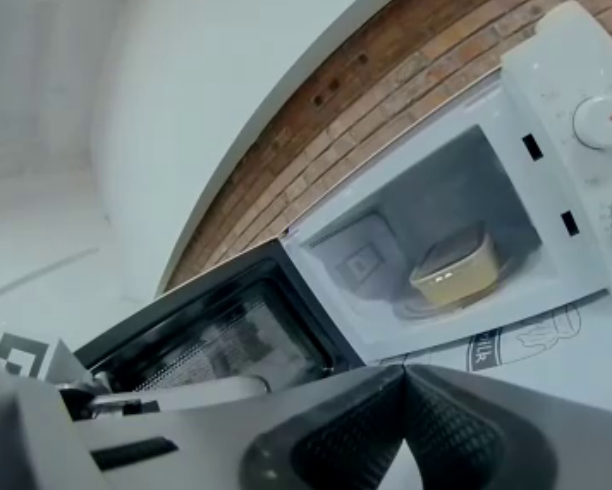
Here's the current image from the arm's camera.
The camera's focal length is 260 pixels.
Input: camera to the spot at pixel 509,279 distance pls
Output: ~23.3 cm
Input: please estimate depth for the spot at pixel 354,116
Output: ~72.2 cm
Input: depth from camera for the spot at pixel 282,296
Output: ~36.3 cm
Input: How far is the spot at pixel 298,263 from me, looking through this camera?
Output: ~38.0 cm
Input: So how far is the spot at pixel 354,116 from the spot at pixel 298,263?
Output: ~55.2 cm
